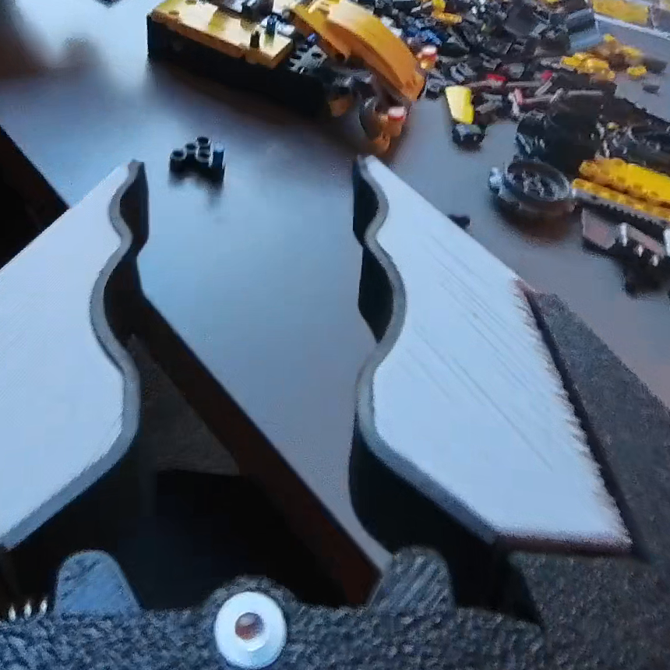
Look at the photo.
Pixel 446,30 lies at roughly 41 cm from the camera.
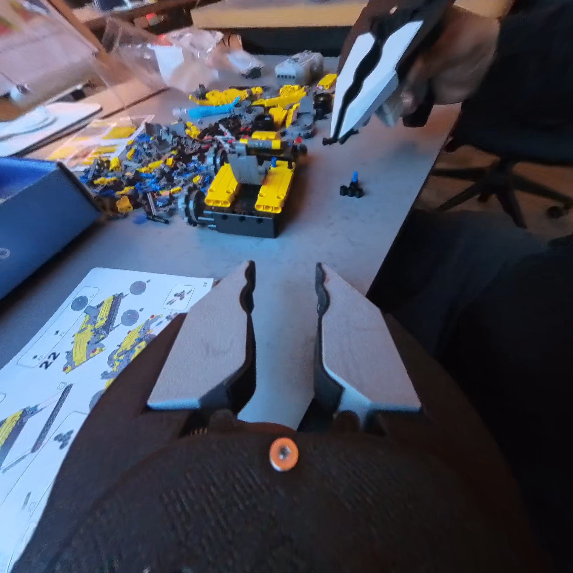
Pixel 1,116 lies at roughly 33 cm from the camera.
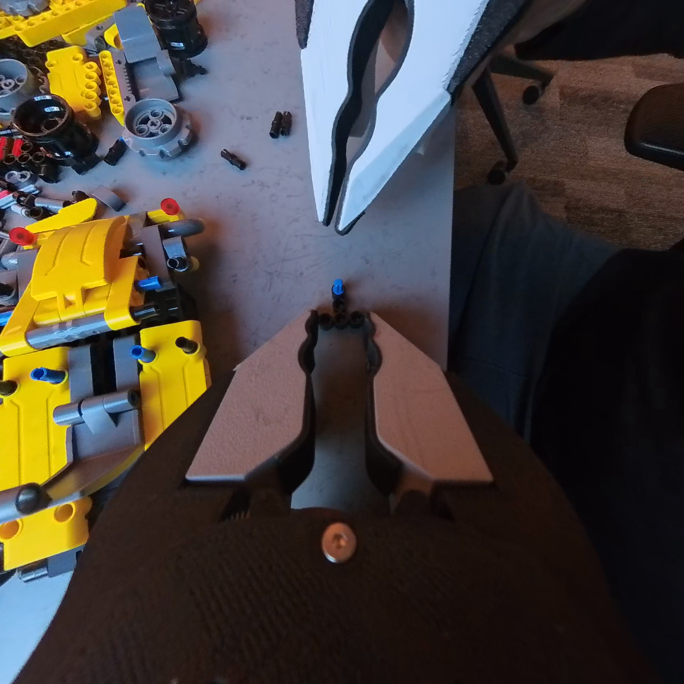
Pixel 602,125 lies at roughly 104 cm from the camera.
